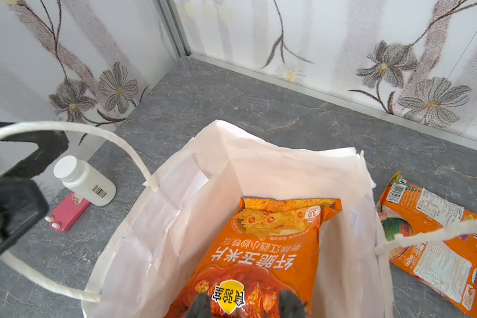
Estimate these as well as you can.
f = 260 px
Which way along the left-right axis of the frame is the bag at (226, 166) from the hand?
A. left
B. right
Answer: A.
what sideways direction should the small white bottle move in to be centred in the image horizontally?
A. right
B. left
Answer: A.
The bag at (226, 166) stays put while the small white bottle is moved to it. Is that move closer to the camera or farther from the camera?
A. closer
B. farther
Answer: A.
If only the gripper can move, must it move right to line up with the orange snack packet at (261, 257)?
A. No
B. Yes
Answer: B.
